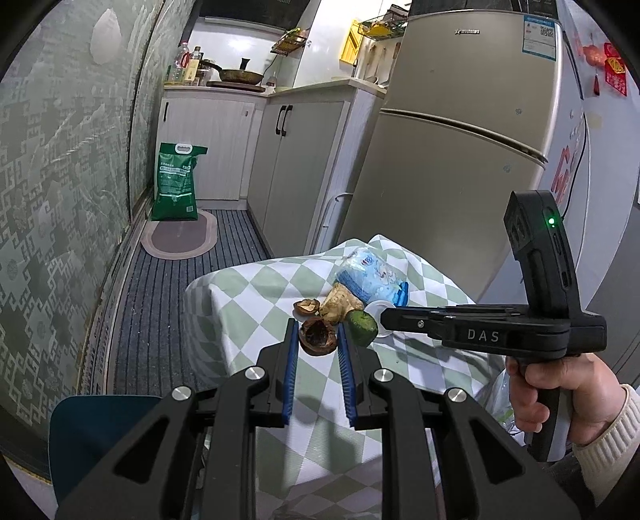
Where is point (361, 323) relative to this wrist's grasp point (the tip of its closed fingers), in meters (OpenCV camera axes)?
(0.032, 0.008, 0.044)

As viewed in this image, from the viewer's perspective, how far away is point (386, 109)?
0.480 m

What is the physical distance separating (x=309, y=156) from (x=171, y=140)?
90.9 centimetres

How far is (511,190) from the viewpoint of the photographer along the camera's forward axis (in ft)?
0.865

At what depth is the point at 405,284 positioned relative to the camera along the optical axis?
242 millimetres

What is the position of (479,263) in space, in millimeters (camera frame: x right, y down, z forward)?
(260, -3, 333)

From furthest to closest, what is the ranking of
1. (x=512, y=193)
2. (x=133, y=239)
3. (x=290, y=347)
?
(x=133, y=239) > (x=512, y=193) > (x=290, y=347)

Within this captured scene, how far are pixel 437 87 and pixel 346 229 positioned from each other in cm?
43.5

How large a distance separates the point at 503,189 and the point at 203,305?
41.6 centimetres

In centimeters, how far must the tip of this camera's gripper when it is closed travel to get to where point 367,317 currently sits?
6.4

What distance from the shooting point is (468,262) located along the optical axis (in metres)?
0.351

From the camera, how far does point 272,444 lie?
9.7cm

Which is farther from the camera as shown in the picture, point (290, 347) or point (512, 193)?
point (512, 193)

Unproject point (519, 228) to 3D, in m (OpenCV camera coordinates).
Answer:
(0.140, -0.025, 0.126)

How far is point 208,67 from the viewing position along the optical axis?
3.321ft

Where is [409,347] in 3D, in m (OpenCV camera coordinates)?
(0.078, 0.071, 0.191)

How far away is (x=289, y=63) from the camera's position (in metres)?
1.194

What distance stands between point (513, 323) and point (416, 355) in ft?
0.325

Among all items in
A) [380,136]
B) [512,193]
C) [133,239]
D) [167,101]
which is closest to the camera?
[512,193]

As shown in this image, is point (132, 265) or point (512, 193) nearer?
point (512, 193)

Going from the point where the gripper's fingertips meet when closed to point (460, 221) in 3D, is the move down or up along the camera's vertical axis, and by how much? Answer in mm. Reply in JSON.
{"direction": "up", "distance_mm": 106}

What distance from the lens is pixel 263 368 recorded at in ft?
0.263

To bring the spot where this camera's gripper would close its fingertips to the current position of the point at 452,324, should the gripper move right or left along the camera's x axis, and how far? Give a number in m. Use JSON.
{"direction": "right", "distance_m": 0.077}

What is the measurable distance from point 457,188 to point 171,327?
80.3 centimetres

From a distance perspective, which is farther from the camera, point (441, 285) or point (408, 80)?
point (408, 80)

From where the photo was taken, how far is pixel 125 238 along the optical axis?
2.359 feet

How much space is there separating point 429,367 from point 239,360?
0.465 ft
